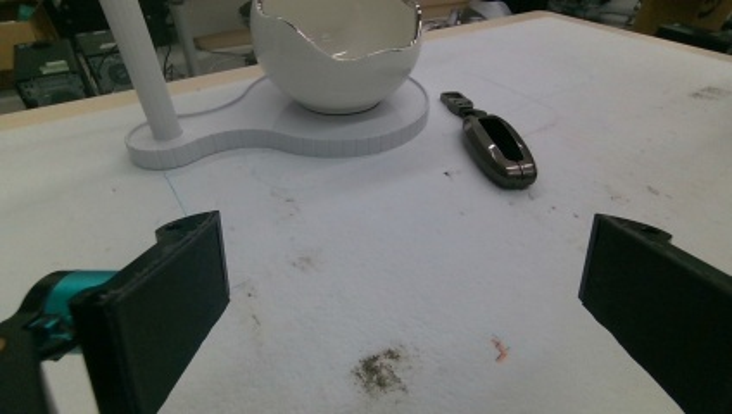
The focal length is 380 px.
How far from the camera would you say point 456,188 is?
26.2 centimetres

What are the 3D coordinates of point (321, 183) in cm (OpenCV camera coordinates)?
(-3.1, -1.6, 26.3)

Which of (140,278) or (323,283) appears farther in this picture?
(323,283)

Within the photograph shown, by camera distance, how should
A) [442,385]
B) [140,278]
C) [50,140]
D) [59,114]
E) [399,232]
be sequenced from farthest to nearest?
[59,114] → [50,140] → [399,232] → [442,385] → [140,278]

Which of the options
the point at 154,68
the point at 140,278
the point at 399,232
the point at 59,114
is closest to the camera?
the point at 140,278

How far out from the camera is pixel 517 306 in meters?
0.19

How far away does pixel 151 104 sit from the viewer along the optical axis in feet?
0.86

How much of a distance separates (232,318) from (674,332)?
0.17m

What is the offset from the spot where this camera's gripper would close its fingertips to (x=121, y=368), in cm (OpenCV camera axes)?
(-4.7, 1.7, -5.6)

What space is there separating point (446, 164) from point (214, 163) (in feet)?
0.57

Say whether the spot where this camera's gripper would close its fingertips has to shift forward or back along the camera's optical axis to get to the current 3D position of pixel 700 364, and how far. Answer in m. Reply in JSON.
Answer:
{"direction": "back", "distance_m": 0.052}

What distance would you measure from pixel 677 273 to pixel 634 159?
28.8cm

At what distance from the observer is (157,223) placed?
0.23 metres

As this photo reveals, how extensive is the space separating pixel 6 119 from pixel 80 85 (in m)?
1.00

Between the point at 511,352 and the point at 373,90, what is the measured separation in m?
0.20

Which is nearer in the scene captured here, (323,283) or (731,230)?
(323,283)

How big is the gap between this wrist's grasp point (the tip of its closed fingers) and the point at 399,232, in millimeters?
116

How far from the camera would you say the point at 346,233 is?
0.23 m

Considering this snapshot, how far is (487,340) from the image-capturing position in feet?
0.57

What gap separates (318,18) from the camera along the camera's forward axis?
0.34m

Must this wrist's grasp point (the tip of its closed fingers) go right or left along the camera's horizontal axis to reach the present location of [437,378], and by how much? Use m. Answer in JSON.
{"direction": "right", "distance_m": 0.021}

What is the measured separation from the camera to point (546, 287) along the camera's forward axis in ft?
0.65

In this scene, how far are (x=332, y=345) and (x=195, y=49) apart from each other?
249.7 cm

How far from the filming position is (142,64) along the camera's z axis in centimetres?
24.6

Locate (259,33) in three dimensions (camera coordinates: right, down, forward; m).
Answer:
(-0.077, -0.126, 0.271)

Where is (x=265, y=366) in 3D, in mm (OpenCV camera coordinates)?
(-44, 69, 162)

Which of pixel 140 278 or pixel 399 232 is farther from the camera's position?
pixel 399 232
